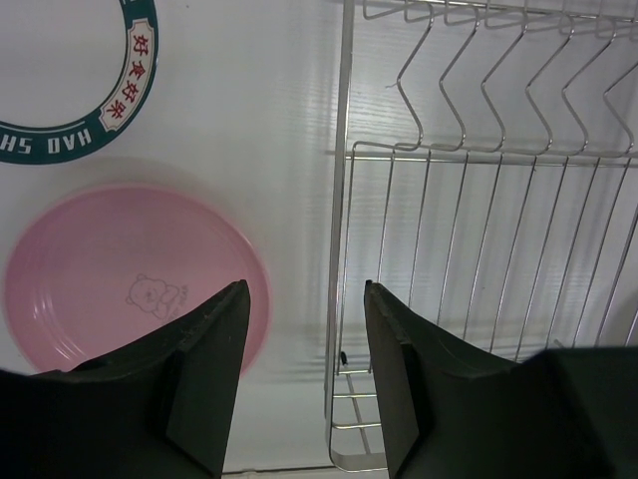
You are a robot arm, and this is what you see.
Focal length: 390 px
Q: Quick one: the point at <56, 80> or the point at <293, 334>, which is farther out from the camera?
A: the point at <293, 334>
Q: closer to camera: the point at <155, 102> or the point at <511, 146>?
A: the point at <155, 102>
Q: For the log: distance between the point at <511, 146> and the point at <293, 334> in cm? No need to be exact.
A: 25cm
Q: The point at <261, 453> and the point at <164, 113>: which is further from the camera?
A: the point at <261, 453>
